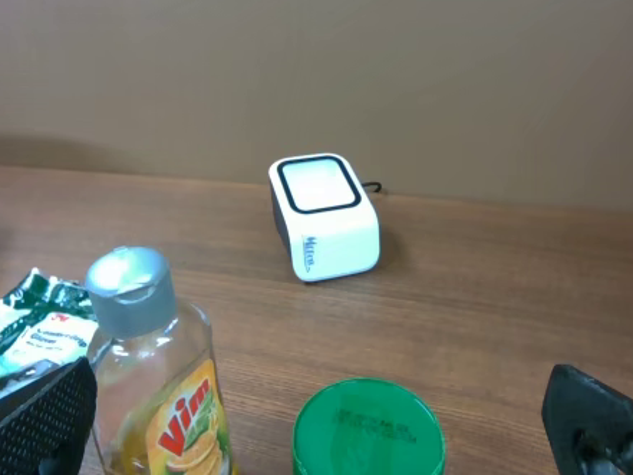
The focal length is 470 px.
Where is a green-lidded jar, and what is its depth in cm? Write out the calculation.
Location: (368, 432)
Edge pixels: (294, 426), (439, 426)
Apparent span = 439 - 294 = 145 px
Actual span ≈ 6.4 cm
Distance from the camera = focal length · actual span / apparent span = 470 · 6.4 / 145 = 20.7 cm
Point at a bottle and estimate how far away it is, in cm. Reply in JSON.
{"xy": [160, 432], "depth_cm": 19.2}
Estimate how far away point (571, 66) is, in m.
0.52
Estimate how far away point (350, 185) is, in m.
0.48
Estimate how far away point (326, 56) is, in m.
0.58
